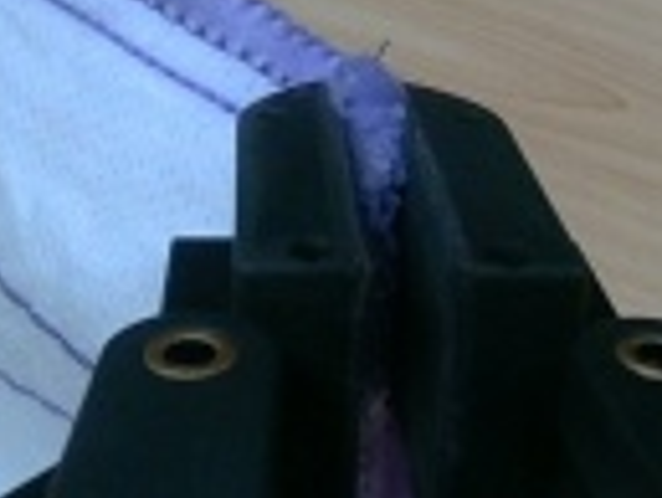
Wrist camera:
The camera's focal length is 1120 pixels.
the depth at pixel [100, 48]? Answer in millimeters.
About 116 mm.
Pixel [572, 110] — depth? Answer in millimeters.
The depth is 270 mm.
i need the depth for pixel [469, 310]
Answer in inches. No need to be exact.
It's roughly 3 in from the lens.
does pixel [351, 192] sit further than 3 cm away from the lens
yes
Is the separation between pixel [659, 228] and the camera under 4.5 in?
no
